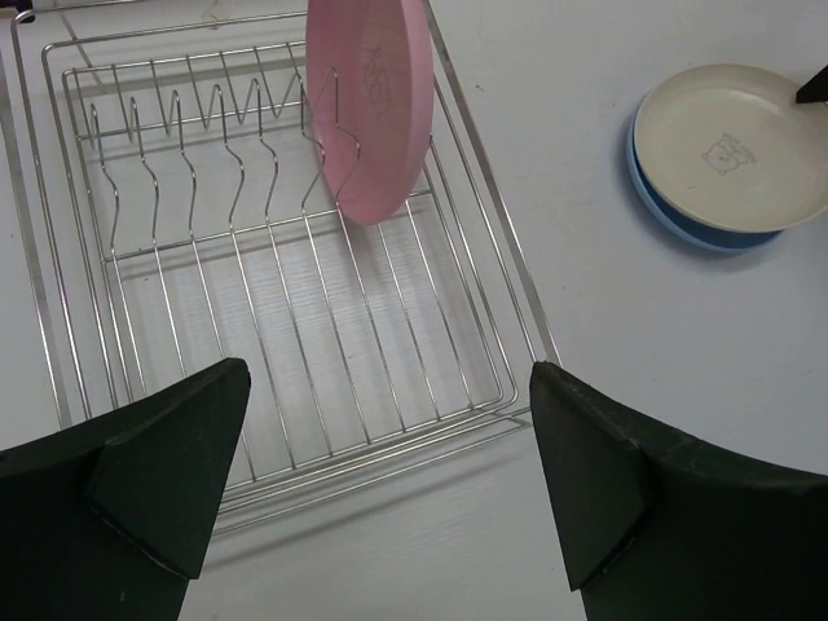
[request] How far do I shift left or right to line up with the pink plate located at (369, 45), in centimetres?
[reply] 2.1 centimetres left.
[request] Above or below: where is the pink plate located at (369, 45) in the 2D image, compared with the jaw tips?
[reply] Above.
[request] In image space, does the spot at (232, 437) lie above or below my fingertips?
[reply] Below.
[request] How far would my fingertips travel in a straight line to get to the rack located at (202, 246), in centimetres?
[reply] 33.5 centimetres.
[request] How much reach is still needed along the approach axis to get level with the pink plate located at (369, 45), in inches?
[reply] 11.3 inches.
